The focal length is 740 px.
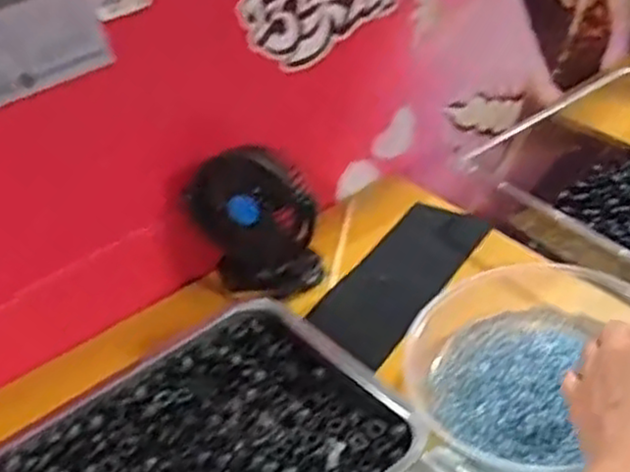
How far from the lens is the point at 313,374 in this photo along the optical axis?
2.087 ft

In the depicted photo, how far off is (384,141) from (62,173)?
34.9cm

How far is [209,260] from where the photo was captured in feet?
2.698

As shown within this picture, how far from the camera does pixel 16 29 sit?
0.606 m

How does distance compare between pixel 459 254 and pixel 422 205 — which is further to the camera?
pixel 422 205

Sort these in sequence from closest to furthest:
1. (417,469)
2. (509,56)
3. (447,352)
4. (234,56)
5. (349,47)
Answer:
(417,469) → (447,352) → (234,56) → (349,47) → (509,56)

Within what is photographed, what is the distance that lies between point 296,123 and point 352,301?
19.8 centimetres

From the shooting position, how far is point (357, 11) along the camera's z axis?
79.7 cm

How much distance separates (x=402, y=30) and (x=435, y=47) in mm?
62

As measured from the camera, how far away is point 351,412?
0.598 meters

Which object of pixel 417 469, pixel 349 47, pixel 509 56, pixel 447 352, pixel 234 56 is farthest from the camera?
pixel 509 56

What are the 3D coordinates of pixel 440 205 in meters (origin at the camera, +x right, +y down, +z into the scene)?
(0.145, -0.036, 0.849)

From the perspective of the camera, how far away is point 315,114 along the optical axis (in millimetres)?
818

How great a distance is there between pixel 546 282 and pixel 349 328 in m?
0.201

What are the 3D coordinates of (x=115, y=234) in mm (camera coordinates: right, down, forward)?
(-188, 1, 777)

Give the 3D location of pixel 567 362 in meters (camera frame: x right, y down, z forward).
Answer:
(0.197, 0.098, 0.549)

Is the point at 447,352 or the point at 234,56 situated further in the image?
the point at 234,56

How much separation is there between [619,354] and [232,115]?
0.480m

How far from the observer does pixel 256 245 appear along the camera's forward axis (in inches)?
29.81

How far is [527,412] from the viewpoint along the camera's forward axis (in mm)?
543

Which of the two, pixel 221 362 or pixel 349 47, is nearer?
pixel 221 362

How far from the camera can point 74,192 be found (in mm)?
744

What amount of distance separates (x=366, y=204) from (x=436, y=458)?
35.1cm
